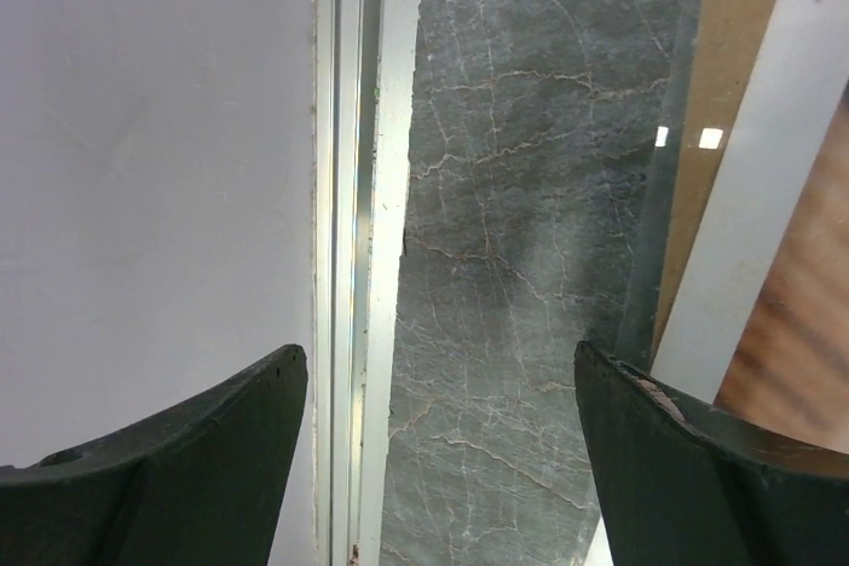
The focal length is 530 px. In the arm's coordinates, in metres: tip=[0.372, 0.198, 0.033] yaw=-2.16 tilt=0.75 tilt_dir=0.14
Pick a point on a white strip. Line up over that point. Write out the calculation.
White strip: at (816, 32)
Spot straight below the gripper: (478, 327)
Error right in the image ≈ 0.075 m
Error up in the image ≈ 0.082 m
Image right, in the arm's axes = (cos(yaw), sin(yaw)) = (cos(-2.16), sin(-2.16)) = (-0.556, -0.831)
Image up, in the arm's axes = (-sin(yaw), cos(yaw)) = (0.831, -0.556)
Move = error right * image right + error up * image up = 0.075 * (-0.556, -0.831) + 0.082 * (0.831, -0.556) = (0.026, -0.108) m
Goal = tip + move = (0.372, 0.198) + (0.026, -0.108) = (0.398, 0.090) m
Distance to move = sqrt(0.026^2 + (-0.108)^2) = 0.111 m
Lined up already (within 0.02 m)? 0.111 >= 0.02, so no
